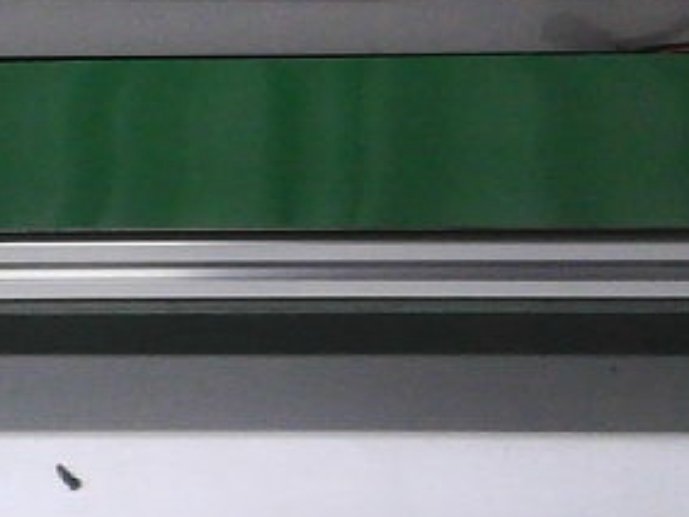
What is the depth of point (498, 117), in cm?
43.1
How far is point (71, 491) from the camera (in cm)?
35.6
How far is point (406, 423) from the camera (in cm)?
38.3
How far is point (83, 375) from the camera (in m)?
0.412
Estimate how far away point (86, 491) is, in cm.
35.6
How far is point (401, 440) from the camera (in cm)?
37.5
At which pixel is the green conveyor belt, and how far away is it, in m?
(641, 139), 0.414 m
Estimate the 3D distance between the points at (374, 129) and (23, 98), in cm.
13.6
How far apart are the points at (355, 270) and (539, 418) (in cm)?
8.2
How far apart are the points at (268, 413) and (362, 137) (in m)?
0.104
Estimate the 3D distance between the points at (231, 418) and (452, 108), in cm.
14.4
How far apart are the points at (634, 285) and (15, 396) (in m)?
0.202
